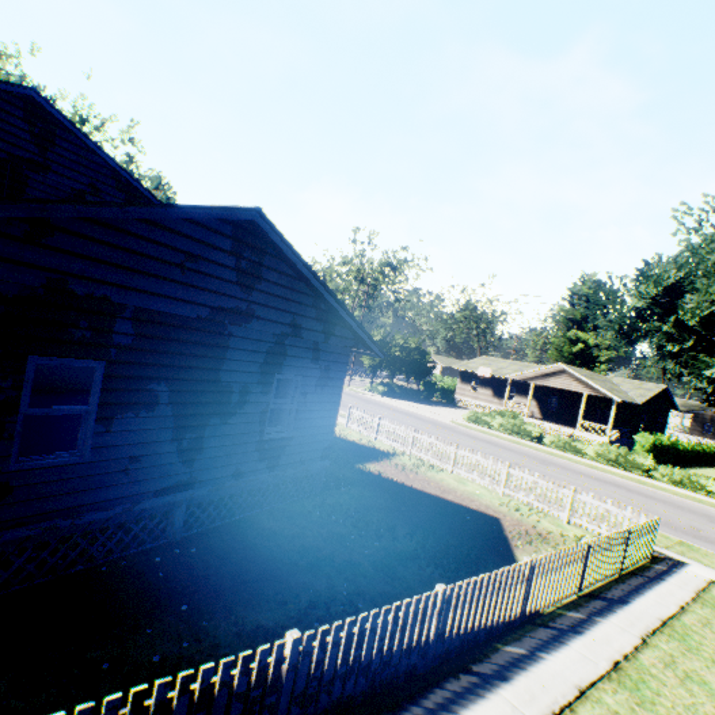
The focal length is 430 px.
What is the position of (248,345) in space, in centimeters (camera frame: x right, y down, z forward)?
(-233, -25, 943)

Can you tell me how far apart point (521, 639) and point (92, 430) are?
7911 mm

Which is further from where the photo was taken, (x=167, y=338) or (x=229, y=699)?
(x=167, y=338)

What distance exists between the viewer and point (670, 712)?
20.2ft

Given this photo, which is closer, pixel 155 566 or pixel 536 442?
pixel 155 566

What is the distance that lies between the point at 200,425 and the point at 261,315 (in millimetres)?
2645

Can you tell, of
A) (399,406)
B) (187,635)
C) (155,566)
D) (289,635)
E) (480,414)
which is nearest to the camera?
(289,635)

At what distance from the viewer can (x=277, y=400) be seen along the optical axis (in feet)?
44.8

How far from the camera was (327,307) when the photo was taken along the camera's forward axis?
11523 millimetres

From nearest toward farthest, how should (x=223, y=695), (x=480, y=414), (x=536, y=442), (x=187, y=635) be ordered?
(x=223, y=695) < (x=187, y=635) < (x=536, y=442) < (x=480, y=414)

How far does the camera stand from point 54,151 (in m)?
14.5

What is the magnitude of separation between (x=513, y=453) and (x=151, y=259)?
79.2 feet

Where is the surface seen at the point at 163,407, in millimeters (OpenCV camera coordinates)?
(-3500, 922, 7916)

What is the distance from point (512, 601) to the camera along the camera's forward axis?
24.8 ft

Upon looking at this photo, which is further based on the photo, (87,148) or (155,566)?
(87,148)

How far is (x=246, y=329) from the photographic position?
30.4ft

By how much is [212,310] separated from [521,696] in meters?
8.04

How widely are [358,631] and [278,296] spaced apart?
273 inches

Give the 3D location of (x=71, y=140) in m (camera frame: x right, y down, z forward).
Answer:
(-9.50, -7.19, 14.83)

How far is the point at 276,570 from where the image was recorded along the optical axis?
825 cm

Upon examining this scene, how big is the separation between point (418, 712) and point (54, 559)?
19.2 feet

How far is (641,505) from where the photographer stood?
753 inches

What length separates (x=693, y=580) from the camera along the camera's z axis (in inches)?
447
